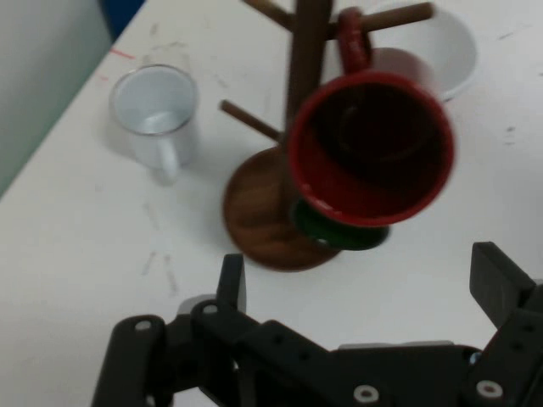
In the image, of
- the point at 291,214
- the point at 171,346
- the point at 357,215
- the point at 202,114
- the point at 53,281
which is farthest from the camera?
the point at 202,114

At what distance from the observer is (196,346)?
133mm

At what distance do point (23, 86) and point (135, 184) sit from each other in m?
0.303

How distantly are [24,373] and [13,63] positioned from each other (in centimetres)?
43.1

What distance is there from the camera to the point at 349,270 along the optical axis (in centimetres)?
53.3

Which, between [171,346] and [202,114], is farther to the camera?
[202,114]

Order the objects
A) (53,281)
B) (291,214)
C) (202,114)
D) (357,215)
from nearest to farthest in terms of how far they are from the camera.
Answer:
(357,215) → (291,214) → (53,281) → (202,114)

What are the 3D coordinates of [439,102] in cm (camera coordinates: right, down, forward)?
(9.1, -5.5, 28.2)

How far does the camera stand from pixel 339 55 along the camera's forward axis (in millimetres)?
304

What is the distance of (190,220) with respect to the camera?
54.3 centimetres

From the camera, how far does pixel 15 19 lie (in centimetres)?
67.7

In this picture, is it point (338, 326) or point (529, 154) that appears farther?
point (529, 154)

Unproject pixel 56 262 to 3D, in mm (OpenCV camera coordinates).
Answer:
(-215, 60, 517)

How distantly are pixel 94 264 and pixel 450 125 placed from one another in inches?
14.80

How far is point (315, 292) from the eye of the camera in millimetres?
522

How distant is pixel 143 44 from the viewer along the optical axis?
2.087 feet

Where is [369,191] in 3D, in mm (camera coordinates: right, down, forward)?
(70, -8, 368)

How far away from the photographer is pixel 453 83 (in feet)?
1.858

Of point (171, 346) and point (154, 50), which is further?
point (154, 50)

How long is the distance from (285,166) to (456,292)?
0.233m

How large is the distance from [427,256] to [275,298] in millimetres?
167

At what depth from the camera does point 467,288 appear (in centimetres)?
52.9

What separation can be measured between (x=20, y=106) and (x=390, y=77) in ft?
2.052
